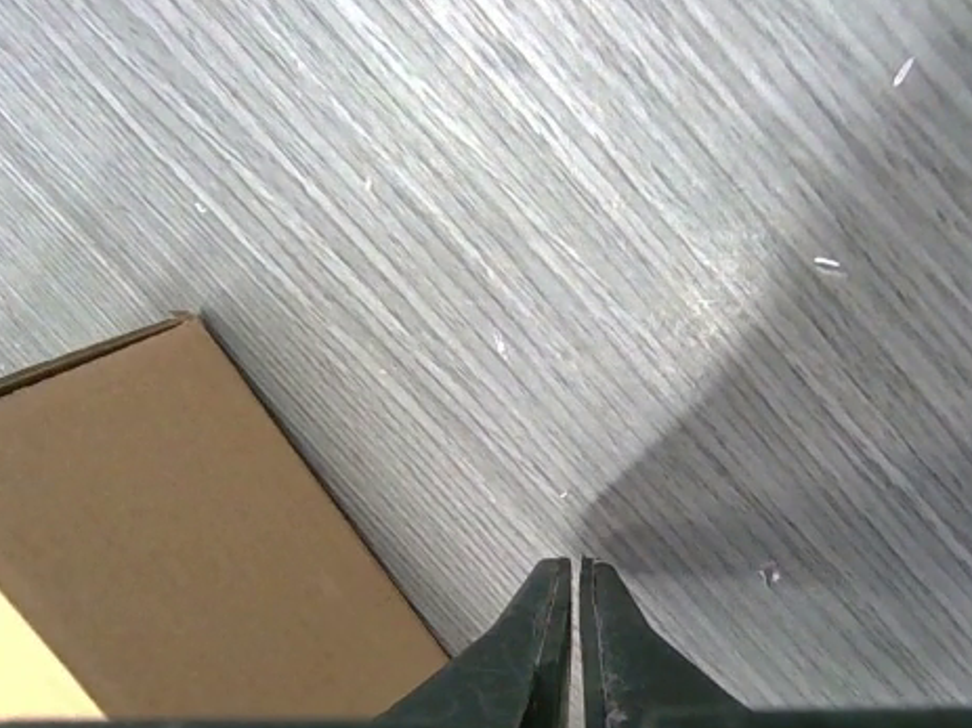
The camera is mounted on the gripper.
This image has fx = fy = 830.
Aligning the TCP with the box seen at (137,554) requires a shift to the left.
